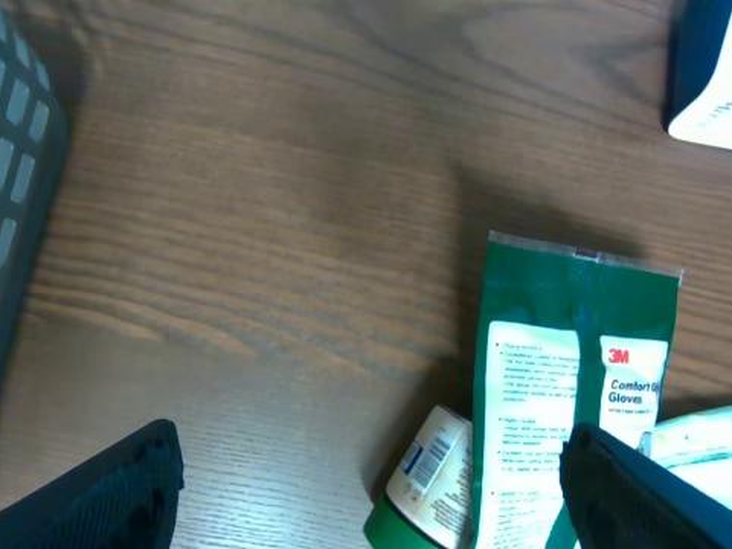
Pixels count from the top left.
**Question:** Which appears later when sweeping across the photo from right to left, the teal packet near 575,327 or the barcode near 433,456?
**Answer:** the barcode

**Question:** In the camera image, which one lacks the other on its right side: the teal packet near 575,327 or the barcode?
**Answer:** the teal packet

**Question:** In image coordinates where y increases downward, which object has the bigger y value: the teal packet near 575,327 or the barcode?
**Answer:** the barcode

